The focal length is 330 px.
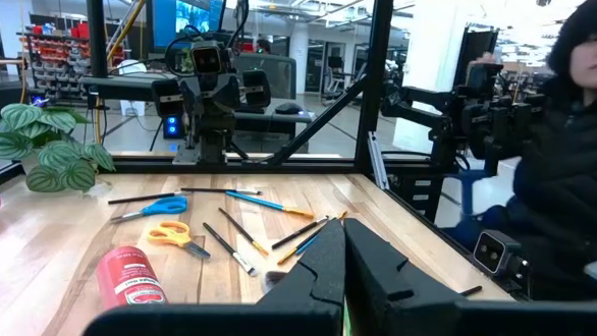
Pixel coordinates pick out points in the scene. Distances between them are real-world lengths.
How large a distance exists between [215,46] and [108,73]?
0.848 metres

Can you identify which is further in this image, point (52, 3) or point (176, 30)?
point (52, 3)

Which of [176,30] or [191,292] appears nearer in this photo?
[191,292]

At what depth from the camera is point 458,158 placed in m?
0.879

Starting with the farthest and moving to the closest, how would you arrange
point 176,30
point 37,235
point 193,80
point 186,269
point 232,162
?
1. point 176,30
2. point 232,162
3. point 193,80
4. point 37,235
5. point 186,269

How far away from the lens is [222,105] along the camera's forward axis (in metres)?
0.534

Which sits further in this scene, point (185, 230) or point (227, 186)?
point (227, 186)

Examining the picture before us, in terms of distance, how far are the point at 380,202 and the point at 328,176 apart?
164mm

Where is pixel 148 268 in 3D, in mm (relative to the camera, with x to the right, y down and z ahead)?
(-148, 99, 326)

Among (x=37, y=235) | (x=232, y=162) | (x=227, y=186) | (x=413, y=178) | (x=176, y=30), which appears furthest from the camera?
(x=176, y=30)

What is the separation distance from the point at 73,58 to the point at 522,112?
525.2cm

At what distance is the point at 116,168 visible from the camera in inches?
27.46

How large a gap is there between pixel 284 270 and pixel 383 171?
413 millimetres

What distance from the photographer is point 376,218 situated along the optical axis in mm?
572

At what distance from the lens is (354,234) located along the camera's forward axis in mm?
90

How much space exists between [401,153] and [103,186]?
2.424ft

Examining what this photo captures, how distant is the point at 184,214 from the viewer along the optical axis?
54.2 centimetres

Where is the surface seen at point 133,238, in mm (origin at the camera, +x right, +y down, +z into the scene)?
(-227, 98, 459)

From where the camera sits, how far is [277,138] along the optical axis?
4.063 feet

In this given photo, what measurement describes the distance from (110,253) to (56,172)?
313mm

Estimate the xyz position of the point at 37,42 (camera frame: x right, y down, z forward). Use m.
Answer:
(-3.267, -1.573, 4.241)

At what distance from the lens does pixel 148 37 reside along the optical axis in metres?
0.951

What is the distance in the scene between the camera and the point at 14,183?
1.982ft
